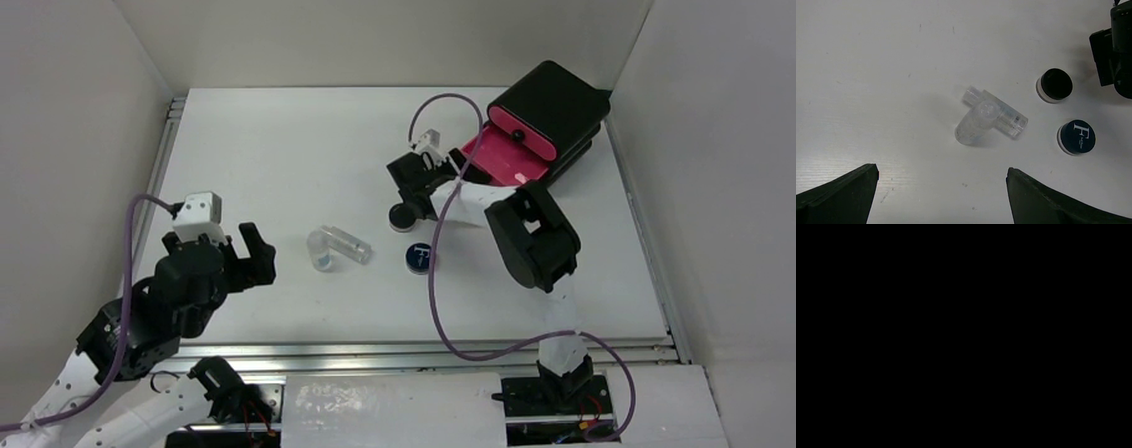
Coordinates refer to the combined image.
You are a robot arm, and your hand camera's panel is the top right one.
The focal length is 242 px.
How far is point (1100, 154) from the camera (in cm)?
46.2
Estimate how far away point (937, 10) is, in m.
0.462
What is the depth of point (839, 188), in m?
0.099
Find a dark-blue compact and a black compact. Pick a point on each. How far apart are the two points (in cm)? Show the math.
Dark-blue compact: at (1076, 136), depth ≈ 43.2 cm
Black compact: at (1055, 85), depth ≈ 44.6 cm
Difference across the image ≈ 10.1 cm
Depth difference = 44.6 - 43.2 = 1.4 cm
Total distance = sqrt(difference across the image^2 + depth difference^2) = sqrt(10.1^2 + 1.4^2) = 10.2 cm
